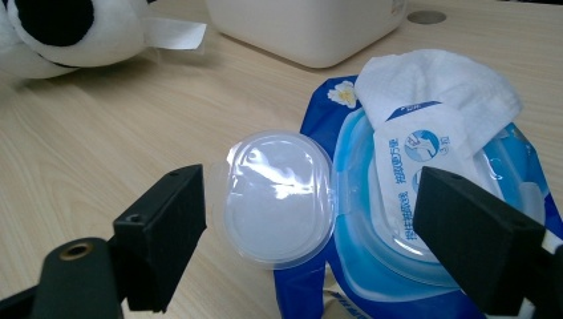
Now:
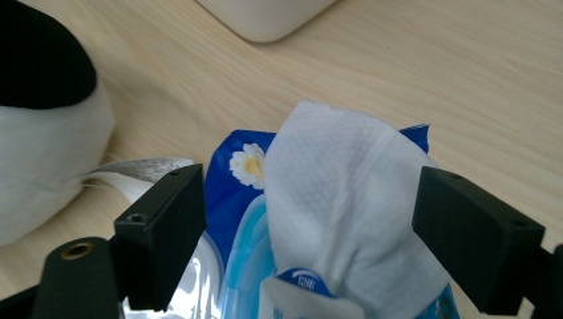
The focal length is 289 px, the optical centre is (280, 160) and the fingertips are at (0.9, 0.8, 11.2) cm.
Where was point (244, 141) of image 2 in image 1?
[336, 83]
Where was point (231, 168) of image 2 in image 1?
[329, 97]
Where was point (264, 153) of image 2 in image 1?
[354, 83]
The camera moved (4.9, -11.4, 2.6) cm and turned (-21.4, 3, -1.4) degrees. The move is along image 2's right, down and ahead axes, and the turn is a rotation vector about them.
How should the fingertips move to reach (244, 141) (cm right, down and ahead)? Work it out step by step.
Same point in image 1: (336, 83)
Lens distortion: small
Without the rotation = (336, 83) rotated by (21.4, -3, 1.4) degrees = (333, -49)
Shift in y = -49 − 141 = -190 px
Pixels from centre = -49 − 160 = -209 px
Depth = (focal length × move down − pixels from centre × move ahead) ÷ shift = (289 × (-11.4) − (-209) × 2.6) ÷ (-190) = (-3294.6 − (-543.4)) ÷ (-190) = -2751.2 ÷ (-190) = 14.5 cm
Right of the camera = (x − centre x) × depth ÷ focal length = (244 − 280) × 14.5 ÷ 289 = -1.8 cm
Down from the camera = (y − centre y) × depth ÷ focal length = (141 − 160) × 14.5 ÷ 289 = -1.0 cm
From the fingertips = (right, down, depth) − fingertips = (-1.8, -1.0, 14.5) − (0.9, 0.8, 11.2) = (-2.7, -1.8, 3.3) cm
If I closed now, would that point be between the fingertips? no
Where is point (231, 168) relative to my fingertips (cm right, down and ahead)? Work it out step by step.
Same point in image 1: (329, 97)
Lens distortion: small
Without the rotation = (329, 97) rotated by (21.4, -3, 1.4) degrees = (324, -30)
Shift in y = -30 − 168 = -198 px
Pixels from centre = -30 − 160 = -190 px
Depth = (focal length × move down − pixels from centre × move ahead) ÷ shift = (289 × (-11.4) − (-190) × 2.6) ÷ (-198) = (-3294.6 − (-494)) ÷ (-198) = -2800.6 ÷ (-198) = 14.1 cm
Right of the camera = (x − centre x) × depth ÷ focal length = (231 − 280) × 14.1 ÷ 289 = -2.4 cm
Down from the camera = (y − centre y) × depth ÷ focal length = (168 − 160) × 14.1 ÷ 289 = 0.4 cm
From the fingertips = (right, down, depth) − fingertips = (-2.4, 0.4, 14.1) − (0.9, 0.8, 11.2) = (-3.3, -0.4, 2.9) cm
If I closed now, would that point be between the fingertips? no
